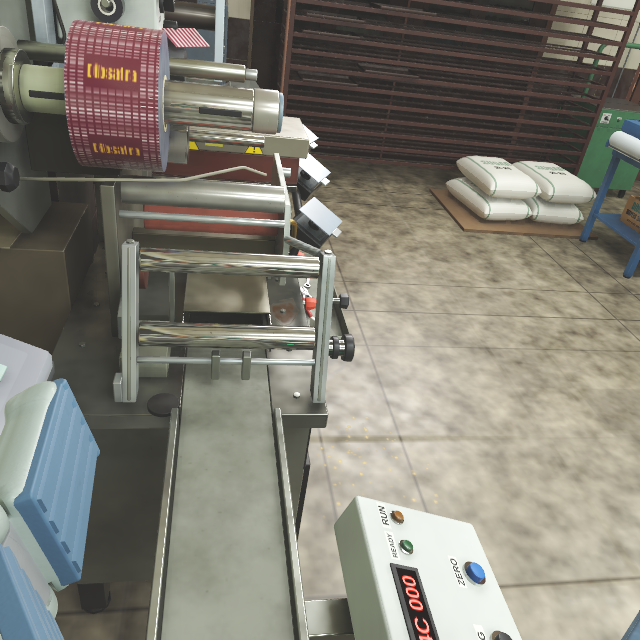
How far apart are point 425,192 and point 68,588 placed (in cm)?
385.3

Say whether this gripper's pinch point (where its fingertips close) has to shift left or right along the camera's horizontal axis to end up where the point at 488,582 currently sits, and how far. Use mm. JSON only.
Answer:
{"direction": "right", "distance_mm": 222}

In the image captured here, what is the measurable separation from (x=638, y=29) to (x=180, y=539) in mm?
5809

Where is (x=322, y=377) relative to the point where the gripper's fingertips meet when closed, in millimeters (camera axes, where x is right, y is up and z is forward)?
(-2, -93, 924)

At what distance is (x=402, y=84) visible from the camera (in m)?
4.910

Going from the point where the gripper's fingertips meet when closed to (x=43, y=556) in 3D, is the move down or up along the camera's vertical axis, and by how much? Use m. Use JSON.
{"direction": "down", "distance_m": 0.028}

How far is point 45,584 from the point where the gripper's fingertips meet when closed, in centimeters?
6.9

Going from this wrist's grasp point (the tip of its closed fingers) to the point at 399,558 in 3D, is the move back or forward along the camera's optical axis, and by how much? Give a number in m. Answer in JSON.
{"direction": "forward", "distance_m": 0.598}

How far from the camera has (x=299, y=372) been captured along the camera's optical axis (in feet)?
3.715

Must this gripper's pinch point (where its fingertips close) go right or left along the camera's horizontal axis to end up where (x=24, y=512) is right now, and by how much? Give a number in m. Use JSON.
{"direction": "left", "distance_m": 0.057}

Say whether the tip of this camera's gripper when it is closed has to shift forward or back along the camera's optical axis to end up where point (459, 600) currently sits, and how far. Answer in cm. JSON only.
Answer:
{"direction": "forward", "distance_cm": 59.0}

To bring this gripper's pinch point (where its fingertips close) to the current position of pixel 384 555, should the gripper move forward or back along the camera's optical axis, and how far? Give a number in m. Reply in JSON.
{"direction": "forward", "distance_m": 0.590}

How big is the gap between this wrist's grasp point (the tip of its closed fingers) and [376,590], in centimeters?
62.8

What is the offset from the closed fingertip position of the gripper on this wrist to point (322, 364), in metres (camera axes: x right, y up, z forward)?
(-0.002, -0.068, 0.916)

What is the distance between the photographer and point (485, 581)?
2.494 ft

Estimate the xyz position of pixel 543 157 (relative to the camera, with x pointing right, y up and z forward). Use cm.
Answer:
(212.8, 154.7, 539.6)

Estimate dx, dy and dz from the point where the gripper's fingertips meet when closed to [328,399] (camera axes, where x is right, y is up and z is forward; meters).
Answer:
(0.027, -0.301, 2.118)

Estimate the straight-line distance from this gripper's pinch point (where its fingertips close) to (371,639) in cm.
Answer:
63.2

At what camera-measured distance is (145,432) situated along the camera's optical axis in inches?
44.51

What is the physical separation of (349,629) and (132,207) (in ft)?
2.985
